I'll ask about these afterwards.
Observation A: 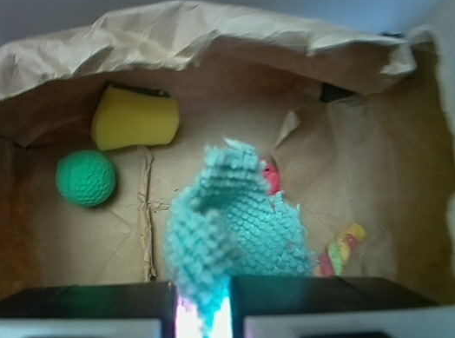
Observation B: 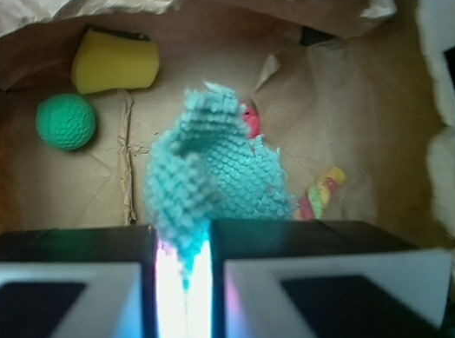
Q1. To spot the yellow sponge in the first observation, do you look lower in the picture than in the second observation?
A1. yes

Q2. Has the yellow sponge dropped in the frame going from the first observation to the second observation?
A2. no

